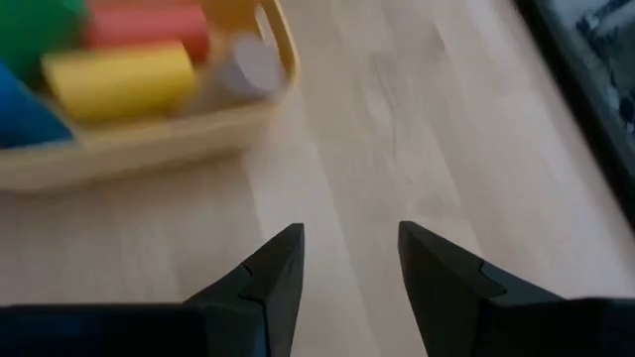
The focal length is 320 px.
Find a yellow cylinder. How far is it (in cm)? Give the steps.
Location: (117, 83)
Edge pixels: (116, 48), (123, 118)
Apparent size = sqrt((123 - 116)^2 + (118 - 48)^2) = 70 px
True size: about 3.3 cm
Distance = focal length * true size / apparent size = 320 * 3.3 / 70 = 15.1 cm
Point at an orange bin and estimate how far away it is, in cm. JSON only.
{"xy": [111, 152], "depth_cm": 12.6}
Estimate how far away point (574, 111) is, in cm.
29.1
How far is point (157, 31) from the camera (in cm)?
16.5
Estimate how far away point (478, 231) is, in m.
0.221
